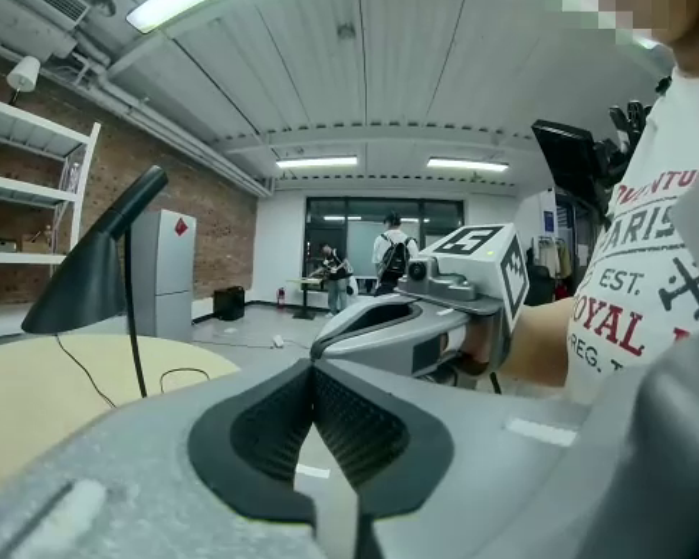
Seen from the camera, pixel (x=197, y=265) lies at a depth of 2.73 meters.
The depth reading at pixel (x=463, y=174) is 3.73 meters.
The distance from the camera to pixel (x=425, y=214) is 4.56 meters.
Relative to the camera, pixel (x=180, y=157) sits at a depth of 2.04 meters.
